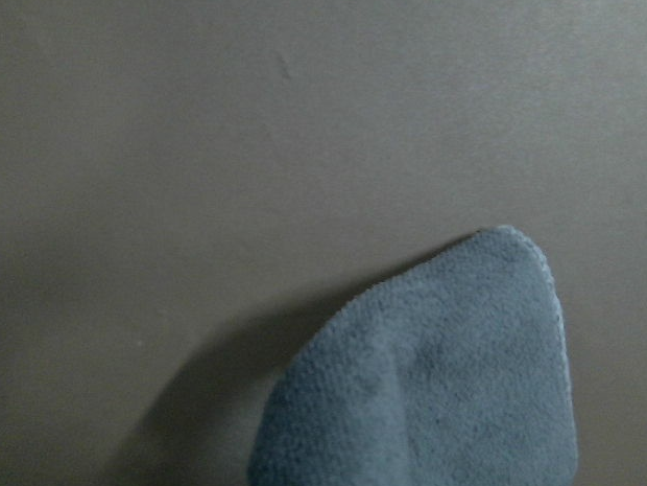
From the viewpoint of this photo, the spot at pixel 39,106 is 6.0 in away.
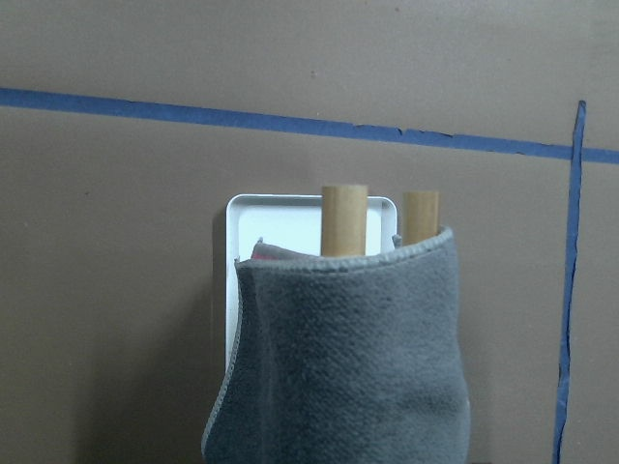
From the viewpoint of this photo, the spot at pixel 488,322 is 12.2 in away.
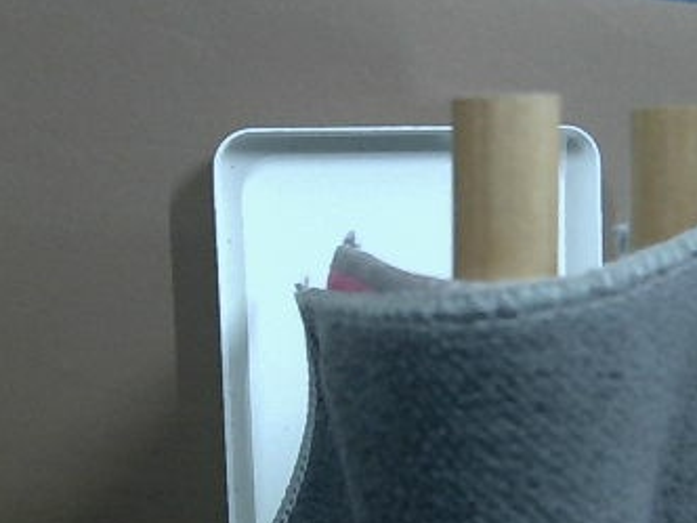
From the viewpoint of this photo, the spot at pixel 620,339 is 4.0 in away.
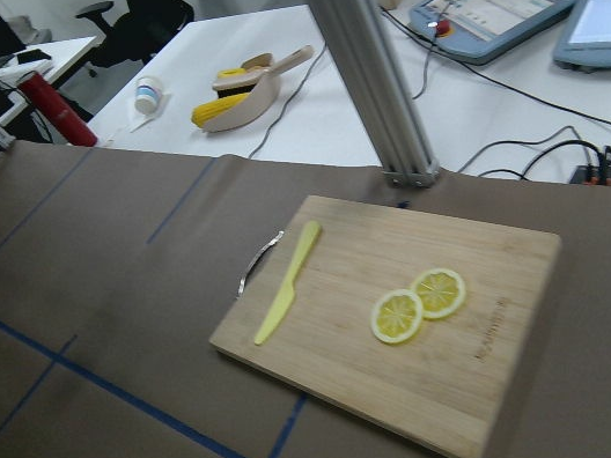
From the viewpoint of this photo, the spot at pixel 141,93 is 57.6 in away.
